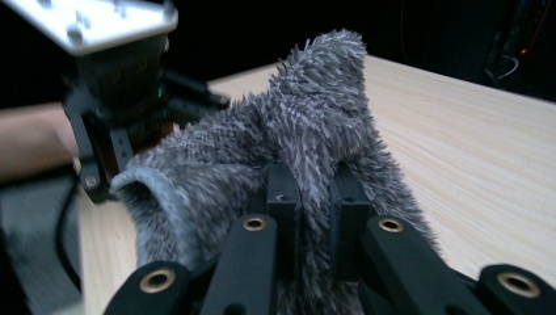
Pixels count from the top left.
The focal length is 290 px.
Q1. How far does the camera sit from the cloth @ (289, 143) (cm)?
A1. Approximately 9.3 centimeters

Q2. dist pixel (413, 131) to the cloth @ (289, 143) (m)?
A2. Approximately 0.328 meters

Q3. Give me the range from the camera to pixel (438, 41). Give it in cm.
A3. Approximately 145.2 centimeters

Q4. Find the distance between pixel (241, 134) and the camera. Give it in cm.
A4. Approximately 10.4 centimeters

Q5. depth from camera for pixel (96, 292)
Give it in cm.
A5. Approximately 22.8 centimeters

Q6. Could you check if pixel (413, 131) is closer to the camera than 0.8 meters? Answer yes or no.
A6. Yes

